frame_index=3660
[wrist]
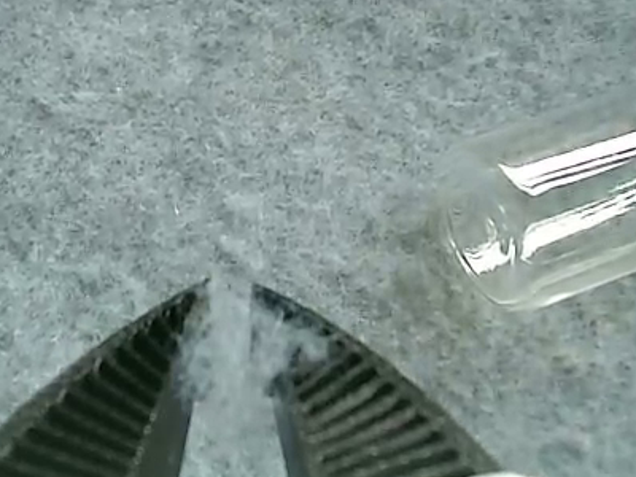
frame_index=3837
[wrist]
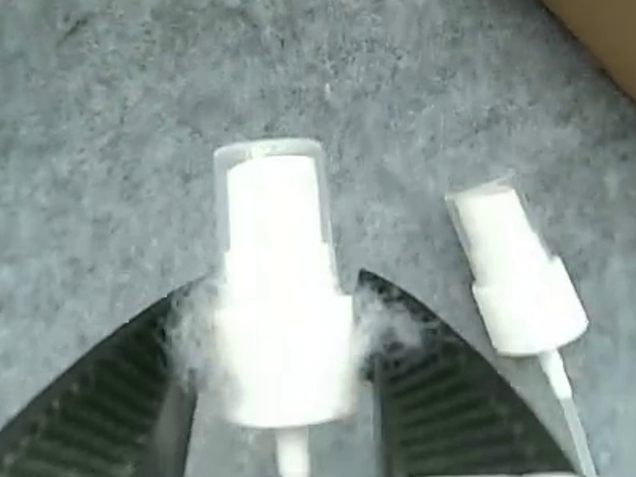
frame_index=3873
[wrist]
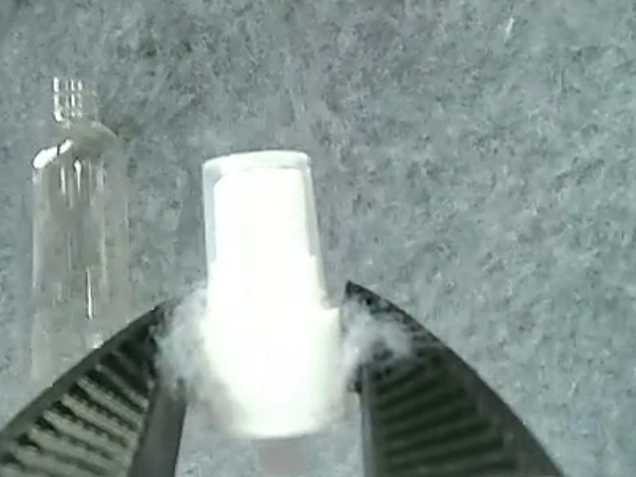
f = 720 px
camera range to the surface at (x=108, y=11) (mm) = 270
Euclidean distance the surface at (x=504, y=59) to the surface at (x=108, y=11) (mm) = 150
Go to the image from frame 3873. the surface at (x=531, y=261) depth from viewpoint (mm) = 270
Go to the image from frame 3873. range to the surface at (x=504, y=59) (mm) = 261
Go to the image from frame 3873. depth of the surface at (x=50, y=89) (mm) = 276
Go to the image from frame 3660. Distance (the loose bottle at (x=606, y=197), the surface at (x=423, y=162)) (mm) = 49
